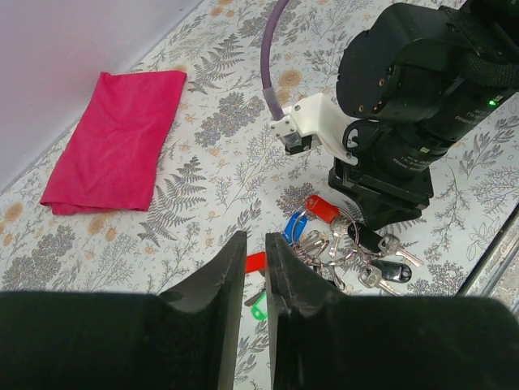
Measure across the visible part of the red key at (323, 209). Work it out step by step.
Real size ≈ 4.2 cm
Endpoints: (307, 198), (335, 217)
Apparent size = sqrt((335 - 307)^2 + (217 - 198)^2) = 34 px
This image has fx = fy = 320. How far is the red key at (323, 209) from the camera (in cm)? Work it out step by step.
Depth = focal length * real size / apparent size = 320 * 4.2 / 34 = 39.5 cm
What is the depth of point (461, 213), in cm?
37.1
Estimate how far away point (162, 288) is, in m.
0.434
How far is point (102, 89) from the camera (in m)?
0.629
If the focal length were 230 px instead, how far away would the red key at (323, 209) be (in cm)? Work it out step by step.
Depth = focal length * real size / apparent size = 230 * 4.2 / 34 = 28.4 cm
